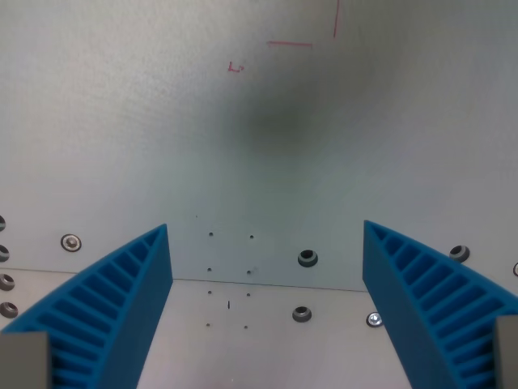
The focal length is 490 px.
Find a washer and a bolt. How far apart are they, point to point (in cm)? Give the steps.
Washer: pixel (71, 241), depth ≈ 34.0 cm
Bolt: pixel (460, 253), depth ≈ 34.9 cm
Difference across the image ≈ 27.2 cm
Depth difference = 34.9 - 34.0 = 0.9 cm
Total distance = √(difference across the image² + depth difference²) = √(27.2² + 0.9²) = 27.2 cm
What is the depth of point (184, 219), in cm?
33.5
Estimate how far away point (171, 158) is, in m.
0.317
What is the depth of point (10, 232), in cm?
33.6
